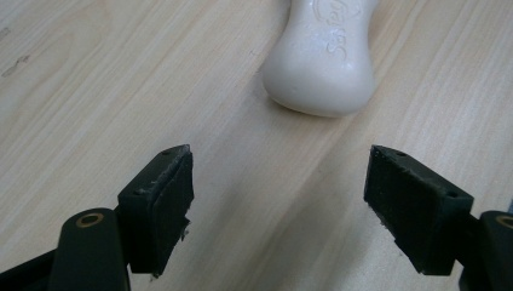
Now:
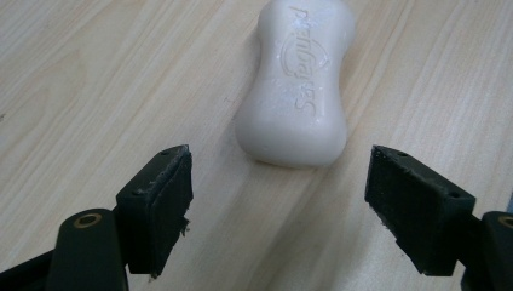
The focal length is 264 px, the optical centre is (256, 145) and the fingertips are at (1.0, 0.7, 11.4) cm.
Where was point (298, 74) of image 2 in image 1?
[330, 21]
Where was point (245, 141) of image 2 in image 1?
[274, 83]
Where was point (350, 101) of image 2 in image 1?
[375, 59]
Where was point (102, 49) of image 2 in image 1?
out of view
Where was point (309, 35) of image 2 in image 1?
out of view
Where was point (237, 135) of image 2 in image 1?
[265, 80]
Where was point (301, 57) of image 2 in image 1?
[334, 5]
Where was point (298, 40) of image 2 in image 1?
out of view
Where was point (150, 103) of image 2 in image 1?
[176, 52]
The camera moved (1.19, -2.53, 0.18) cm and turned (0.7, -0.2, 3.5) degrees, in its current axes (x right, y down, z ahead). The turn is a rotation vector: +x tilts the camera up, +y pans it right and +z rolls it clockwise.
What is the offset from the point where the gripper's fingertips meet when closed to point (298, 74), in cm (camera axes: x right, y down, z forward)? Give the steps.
Same point in image 1: (330, 21)
Lens distortion: small
Without the rotation = (330, 21) rotated by (-0.7, 0.2, -3.5) degrees = (323, 21)
Shift in y = 21 − 74 = -53 px
Pixels from centre = 21 − 145 = -124 px
Depth = (focal length × move down − pixels from centre × move ahead) ÷ shift = (264 × (-2.53) − (-124) × 0.18) ÷ (-53) = (-667.92 − (-22.32)) ÷ (-53) = -645.6 ÷ (-53) = 12.2 cm
Right of the camera = (x − centre x) × depth ÷ focal length = (298 − 256) × 12.2 ÷ 264 = 1.9 cm
Down from the camera = (y − centre y) × depth ÷ focal length = (74 − 145) × 12.2 ÷ 264 = -3.3 cm
From the fingertips = (right, down, depth) − fingertips = (1.9, -3.3, 12.2) − (1.0, 0.7, 11.4) = (0.9, -4.0, 0.8) cm
Would the fingertips close on that exact spot? no
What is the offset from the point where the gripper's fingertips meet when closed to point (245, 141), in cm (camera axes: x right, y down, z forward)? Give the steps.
Same point in image 1: (274, 83)
Lens distortion: small
Without the rotation = (274, 83) rotated by (-0.7, 0.2, -3.5) degrees = (271, 85)
Shift in y = 85 − 141 = -56 px
Pixels from centre = 85 − 145 = -60 px
Depth = (focal length × move down − pixels from centre × move ahead) ÷ shift = (264 × (-2.53) − (-60) × 0.18) ÷ (-56) = (-667.92 − (-10.8)) ÷ (-56) = -657.12 ÷ (-56) = 11.7 cm
Right of the camera = (x − centre x) × depth ÷ focal length = (245 − 256) × 11.7 ÷ 264 = -0.5 cm
Down from the camera = (y − centre y) × depth ÷ focal length = (141 − 145) × 11.7 ÷ 264 = -0.2 cm
From the fingertips = (right, down, depth) − fingertips = (-0.5, -0.2, 11.7) − (1.0, 0.7, 11.4) = (-1.5, -0.9, 0.3) cm
Would the fingertips close on that exact spot? maybe
